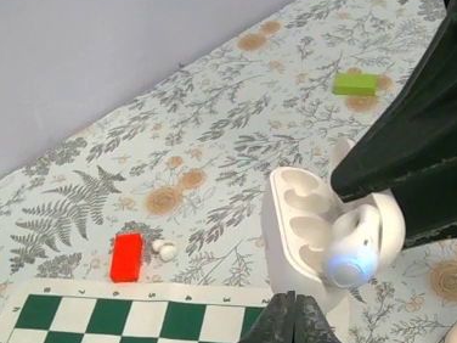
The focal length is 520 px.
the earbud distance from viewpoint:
6 inches
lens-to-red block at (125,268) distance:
20 inches
